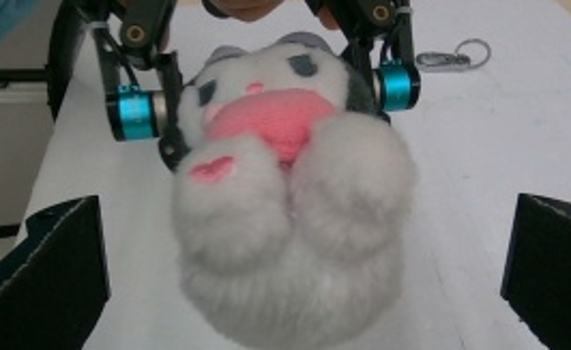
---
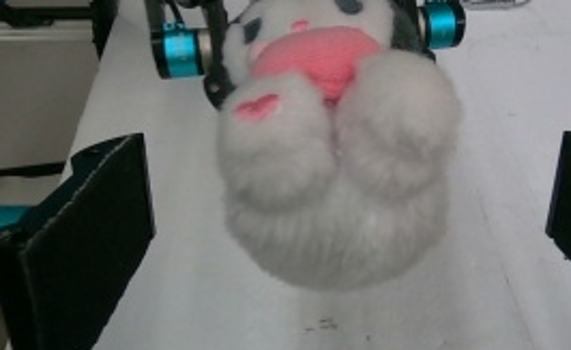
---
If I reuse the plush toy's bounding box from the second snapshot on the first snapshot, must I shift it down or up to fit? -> down
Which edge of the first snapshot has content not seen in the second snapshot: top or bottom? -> top
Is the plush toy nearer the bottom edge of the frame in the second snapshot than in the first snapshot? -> no
